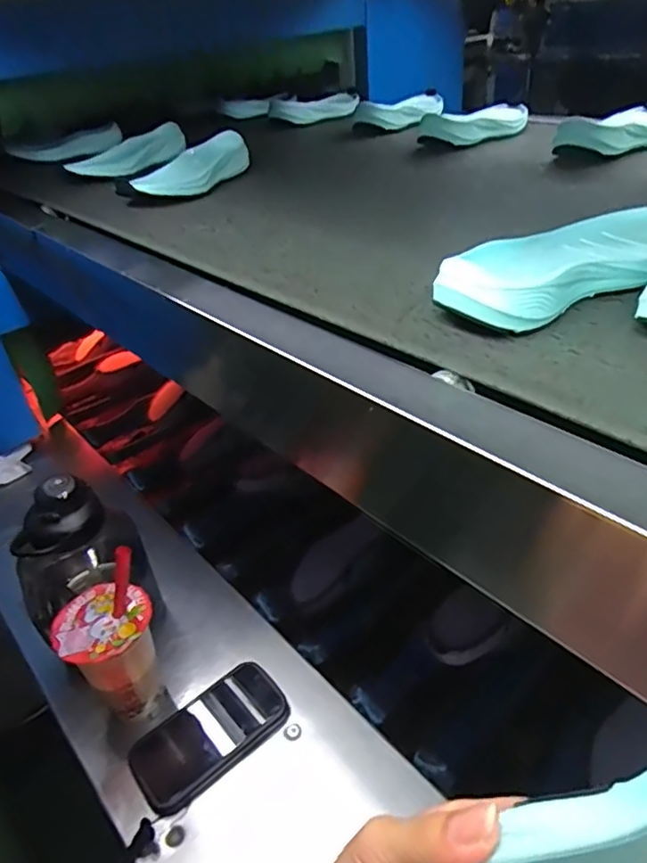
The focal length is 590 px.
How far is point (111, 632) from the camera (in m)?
0.56
